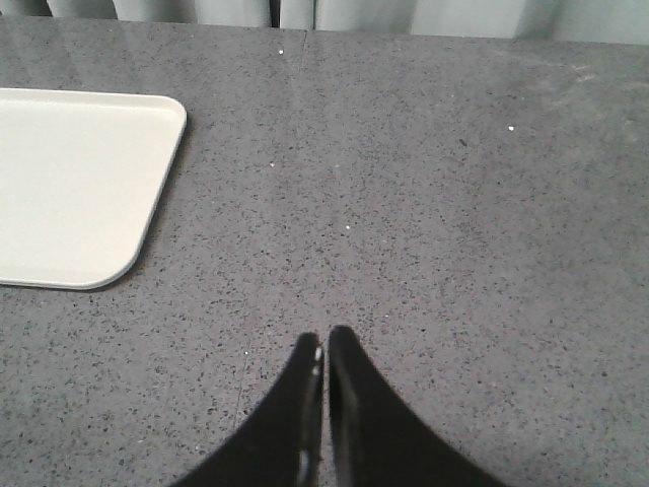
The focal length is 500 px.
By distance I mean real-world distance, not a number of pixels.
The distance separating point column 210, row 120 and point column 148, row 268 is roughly 0.178 m.
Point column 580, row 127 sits 0.490 m from the camera.
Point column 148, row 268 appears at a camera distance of 0.379 m.
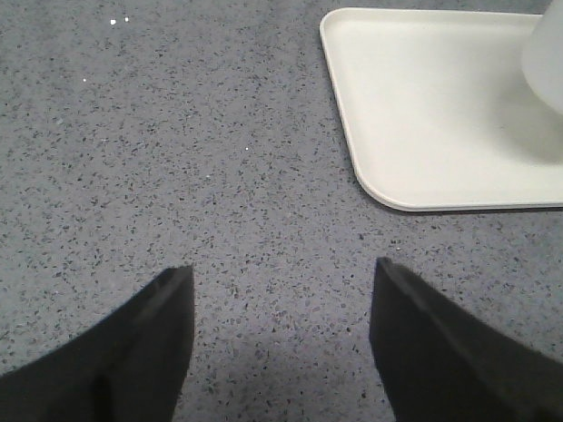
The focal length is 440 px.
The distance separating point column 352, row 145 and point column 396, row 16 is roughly 0.178 m.
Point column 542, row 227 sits 0.299 m from the camera.
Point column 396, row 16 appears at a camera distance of 0.405 m.
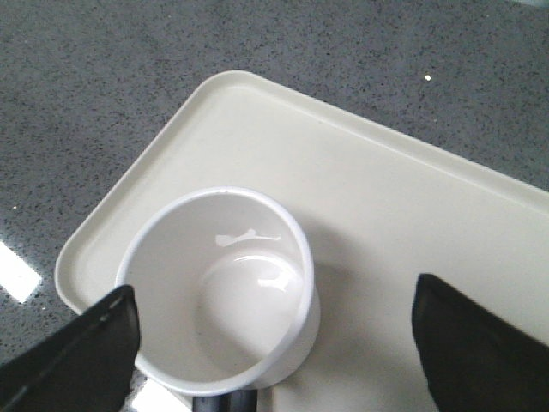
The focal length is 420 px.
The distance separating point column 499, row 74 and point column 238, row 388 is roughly 0.293 m.
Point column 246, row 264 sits 0.286 m from the camera.
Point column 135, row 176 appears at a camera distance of 0.329 m.
